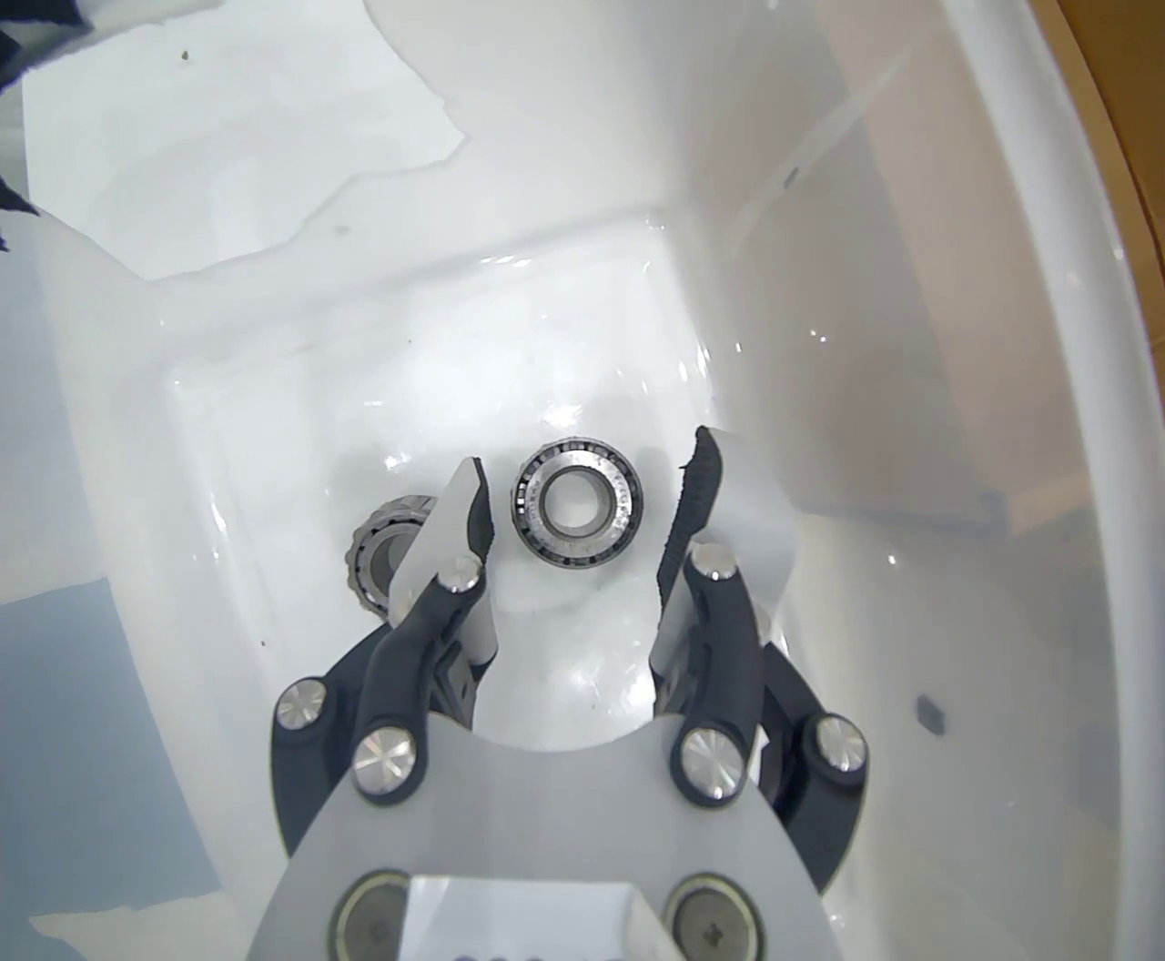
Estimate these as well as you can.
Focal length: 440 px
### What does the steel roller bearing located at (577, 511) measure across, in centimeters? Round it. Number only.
4

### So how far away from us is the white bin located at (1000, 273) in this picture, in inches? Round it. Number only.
2

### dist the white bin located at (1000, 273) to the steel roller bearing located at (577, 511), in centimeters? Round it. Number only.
11

